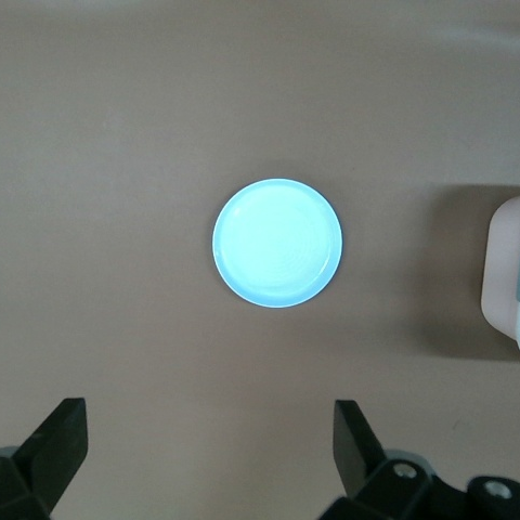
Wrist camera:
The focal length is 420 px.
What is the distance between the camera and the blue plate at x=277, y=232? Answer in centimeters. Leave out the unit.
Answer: 61.3
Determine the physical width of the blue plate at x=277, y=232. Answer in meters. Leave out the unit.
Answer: 0.186
